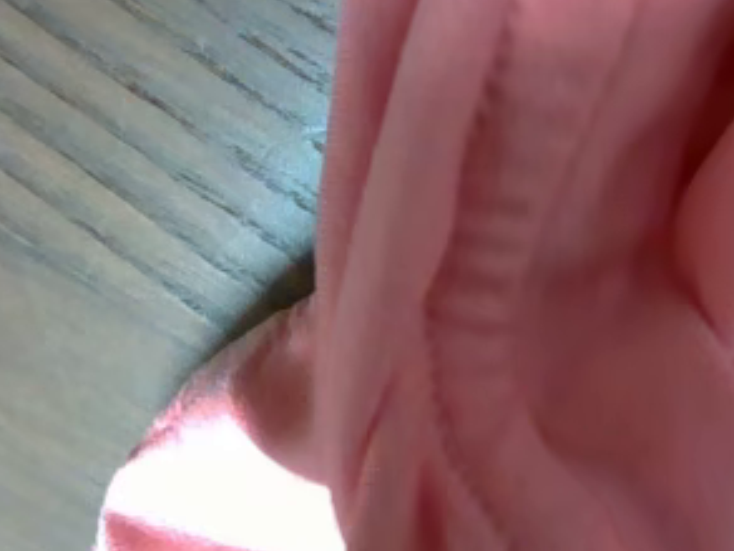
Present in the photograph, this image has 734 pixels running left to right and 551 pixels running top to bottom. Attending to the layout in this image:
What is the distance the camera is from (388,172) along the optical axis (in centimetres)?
8.2

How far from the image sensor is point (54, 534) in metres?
0.137

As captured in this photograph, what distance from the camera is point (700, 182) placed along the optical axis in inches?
2.99

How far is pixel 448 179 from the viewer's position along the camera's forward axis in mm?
80

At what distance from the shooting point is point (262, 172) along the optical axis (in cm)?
9.3

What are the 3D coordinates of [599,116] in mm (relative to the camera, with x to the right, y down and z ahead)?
(22, -15, 74)

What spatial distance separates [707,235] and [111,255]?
0.232 ft

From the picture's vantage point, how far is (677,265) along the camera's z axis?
79 millimetres

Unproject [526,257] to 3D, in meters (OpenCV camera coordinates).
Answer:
(0.016, -0.002, 0.080)

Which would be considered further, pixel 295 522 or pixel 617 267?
pixel 295 522

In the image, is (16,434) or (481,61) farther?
(16,434)

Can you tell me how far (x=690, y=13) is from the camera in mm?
70

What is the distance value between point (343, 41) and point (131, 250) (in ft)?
0.131

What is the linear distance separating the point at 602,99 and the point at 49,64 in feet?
0.202

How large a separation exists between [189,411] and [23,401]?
0.098 ft

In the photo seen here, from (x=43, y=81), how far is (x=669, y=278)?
73mm

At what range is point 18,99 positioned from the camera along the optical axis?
0.099m

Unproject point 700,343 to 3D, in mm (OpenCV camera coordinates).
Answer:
(33, 7, 78)

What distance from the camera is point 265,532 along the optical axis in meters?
0.115
